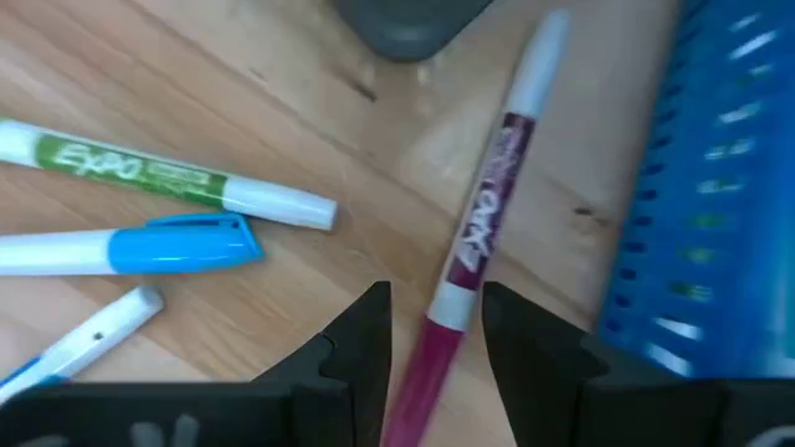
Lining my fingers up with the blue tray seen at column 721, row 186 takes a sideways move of 6 cm right.
